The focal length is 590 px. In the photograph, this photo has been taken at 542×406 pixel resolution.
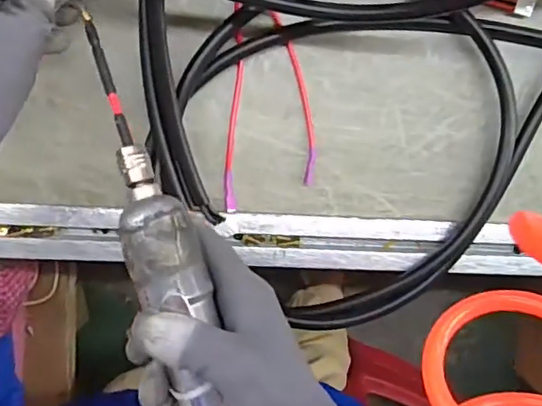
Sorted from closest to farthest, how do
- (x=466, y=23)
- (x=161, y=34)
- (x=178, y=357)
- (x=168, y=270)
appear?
(x=178, y=357), (x=168, y=270), (x=161, y=34), (x=466, y=23)

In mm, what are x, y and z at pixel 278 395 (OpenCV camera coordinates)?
(5, 99, 307)

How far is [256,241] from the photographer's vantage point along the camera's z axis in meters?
0.45

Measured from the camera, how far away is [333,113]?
1.410 ft

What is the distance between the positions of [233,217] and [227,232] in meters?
0.01

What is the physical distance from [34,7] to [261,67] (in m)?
0.16

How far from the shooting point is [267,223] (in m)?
0.44

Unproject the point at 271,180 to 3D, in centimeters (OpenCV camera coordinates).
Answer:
(0.1, -1.7, 43.4)

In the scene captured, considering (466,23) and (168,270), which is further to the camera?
(466,23)

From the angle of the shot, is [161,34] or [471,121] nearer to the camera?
[161,34]

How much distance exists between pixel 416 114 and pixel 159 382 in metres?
0.26

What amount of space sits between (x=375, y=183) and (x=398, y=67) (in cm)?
8.8

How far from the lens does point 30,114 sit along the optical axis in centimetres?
42.1

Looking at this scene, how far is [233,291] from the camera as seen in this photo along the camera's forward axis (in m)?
0.34

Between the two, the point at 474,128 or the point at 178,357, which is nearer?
the point at 178,357

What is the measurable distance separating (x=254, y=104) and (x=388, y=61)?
0.337ft

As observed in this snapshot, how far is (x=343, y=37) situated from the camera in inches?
16.37

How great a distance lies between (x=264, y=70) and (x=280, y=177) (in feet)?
0.26

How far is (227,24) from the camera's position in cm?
39.6

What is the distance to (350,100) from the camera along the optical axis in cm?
42.8

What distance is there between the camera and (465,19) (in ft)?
1.33

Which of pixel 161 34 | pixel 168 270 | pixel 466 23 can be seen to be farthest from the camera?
pixel 466 23

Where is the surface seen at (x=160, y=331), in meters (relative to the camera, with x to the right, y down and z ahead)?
(-0.053, 0.062, 0.292)
